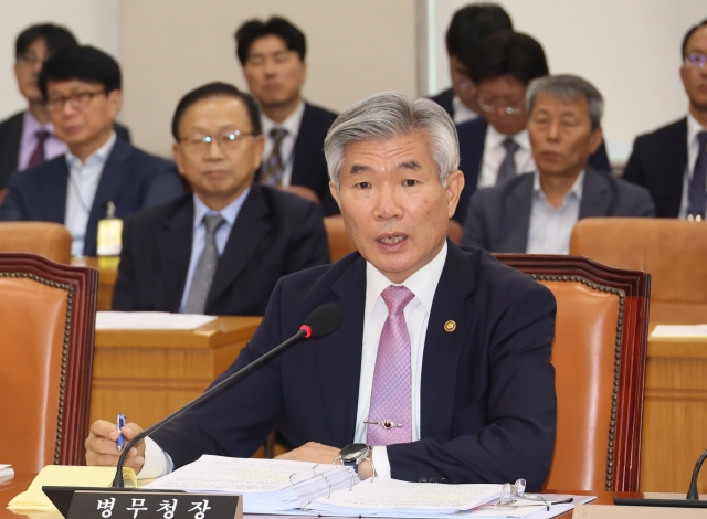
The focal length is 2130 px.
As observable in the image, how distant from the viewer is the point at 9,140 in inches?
423

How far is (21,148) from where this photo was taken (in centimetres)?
1076

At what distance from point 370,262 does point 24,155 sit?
23.6ft

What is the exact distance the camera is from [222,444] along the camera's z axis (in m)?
3.81

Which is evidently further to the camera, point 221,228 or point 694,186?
point 694,186

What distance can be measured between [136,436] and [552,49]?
348 inches

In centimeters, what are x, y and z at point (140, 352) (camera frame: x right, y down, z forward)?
(-55, 24, 552)

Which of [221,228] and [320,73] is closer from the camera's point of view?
[221,228]

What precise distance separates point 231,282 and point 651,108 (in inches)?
203

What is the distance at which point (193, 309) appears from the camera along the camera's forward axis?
701cm

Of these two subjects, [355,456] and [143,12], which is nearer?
[355,456]

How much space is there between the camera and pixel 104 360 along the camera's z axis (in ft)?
18.2

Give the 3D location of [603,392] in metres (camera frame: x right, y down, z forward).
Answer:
(0.43, 0.23, 3.66)

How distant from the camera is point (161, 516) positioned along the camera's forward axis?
244cm

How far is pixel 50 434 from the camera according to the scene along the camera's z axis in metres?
3.96

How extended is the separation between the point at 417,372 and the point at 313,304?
0.29m

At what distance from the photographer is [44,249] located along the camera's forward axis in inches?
250

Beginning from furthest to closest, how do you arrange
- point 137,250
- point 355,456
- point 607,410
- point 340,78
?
point 340,78, point 137,250, point 607,410, point 355,456

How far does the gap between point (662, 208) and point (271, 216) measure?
225 centimetres

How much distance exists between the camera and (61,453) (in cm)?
395

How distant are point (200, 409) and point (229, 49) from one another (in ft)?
26.1

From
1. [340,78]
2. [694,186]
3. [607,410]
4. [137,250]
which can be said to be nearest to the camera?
[607,410]

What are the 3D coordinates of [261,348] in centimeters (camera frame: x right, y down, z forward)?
(-17, 16, 392)
